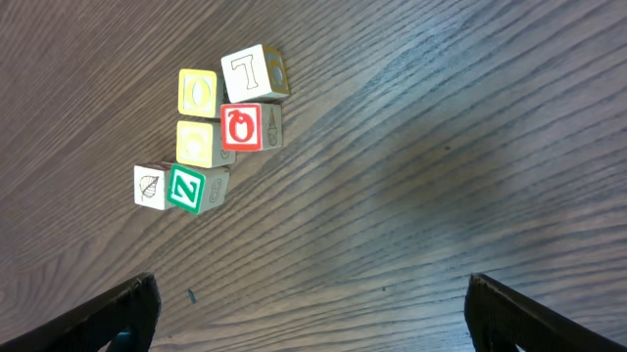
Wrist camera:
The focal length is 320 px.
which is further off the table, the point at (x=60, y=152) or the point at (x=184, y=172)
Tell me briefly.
It's the point at (x=184, y=172).
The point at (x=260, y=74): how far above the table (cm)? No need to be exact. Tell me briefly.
Its height is 3 centimeters.
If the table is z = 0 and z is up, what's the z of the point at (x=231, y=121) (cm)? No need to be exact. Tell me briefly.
It's 3 centimeters up.
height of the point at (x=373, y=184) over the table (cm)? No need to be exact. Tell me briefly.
It's 0 centimeters up.
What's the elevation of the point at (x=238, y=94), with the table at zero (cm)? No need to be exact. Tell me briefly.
It's 3 centimeters up.
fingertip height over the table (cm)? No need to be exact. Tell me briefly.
The drop is 12 centimeters.
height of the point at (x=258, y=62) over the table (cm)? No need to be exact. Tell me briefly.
It's 3 centimeters up.
